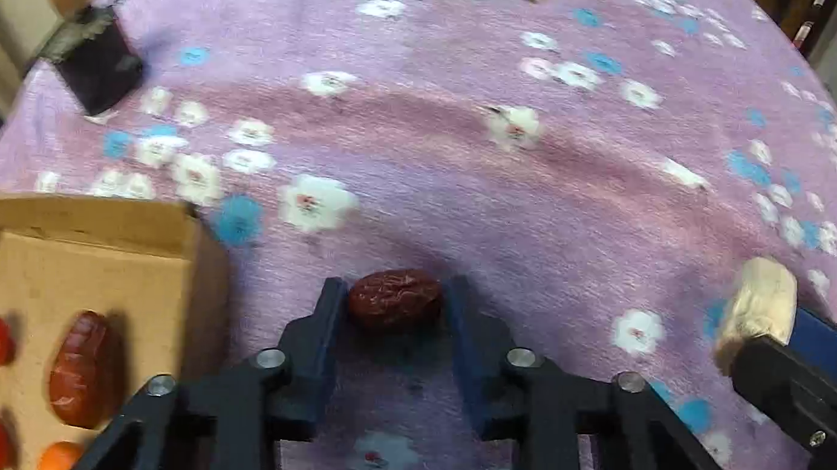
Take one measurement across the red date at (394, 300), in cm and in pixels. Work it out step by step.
Physical size ≈ 2.0 cm
Endpoints: (393, 270), (396, 331)
Size in pixels = √((396 − 393)² + (331 − 270)²) = 61 px
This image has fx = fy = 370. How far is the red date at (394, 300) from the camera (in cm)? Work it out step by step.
Distance from the camera = focal length × physical size / size in pixels = 370 × 2.0 / 61 = 12.1 cm
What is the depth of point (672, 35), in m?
0.224
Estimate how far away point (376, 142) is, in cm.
15.8
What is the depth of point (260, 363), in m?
0.075
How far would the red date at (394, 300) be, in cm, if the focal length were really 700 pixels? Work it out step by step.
Distance from the camera = focal length × physical size / size in pixels = 700 × 2.0 / 61 = 23.0 cm
